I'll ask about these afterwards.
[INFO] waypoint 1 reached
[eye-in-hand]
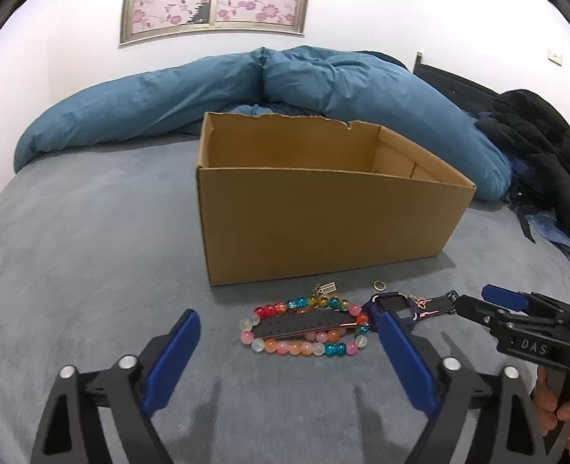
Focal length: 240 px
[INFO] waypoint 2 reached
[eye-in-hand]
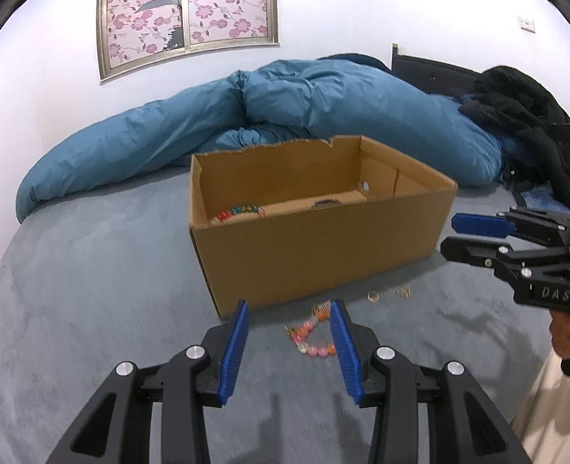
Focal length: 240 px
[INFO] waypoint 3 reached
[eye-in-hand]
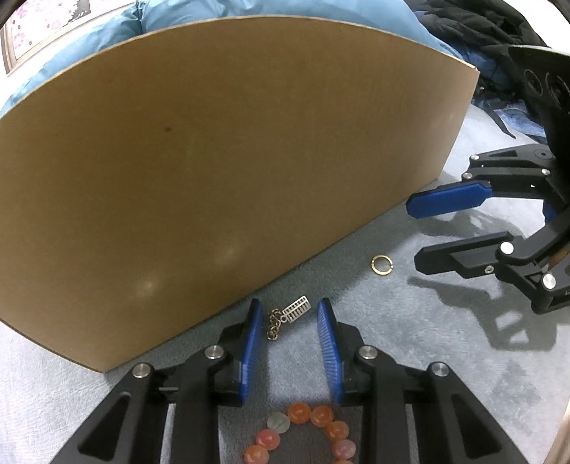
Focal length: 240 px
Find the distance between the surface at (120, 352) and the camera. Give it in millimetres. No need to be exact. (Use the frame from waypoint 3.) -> 82
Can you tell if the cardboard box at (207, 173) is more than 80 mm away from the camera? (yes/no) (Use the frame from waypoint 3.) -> No
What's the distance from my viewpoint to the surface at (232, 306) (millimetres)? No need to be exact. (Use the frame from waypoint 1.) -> 195
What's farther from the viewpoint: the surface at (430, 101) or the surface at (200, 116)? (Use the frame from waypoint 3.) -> surface at (430, 101)
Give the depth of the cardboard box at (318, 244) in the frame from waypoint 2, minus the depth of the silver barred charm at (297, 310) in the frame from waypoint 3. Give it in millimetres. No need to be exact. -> 101
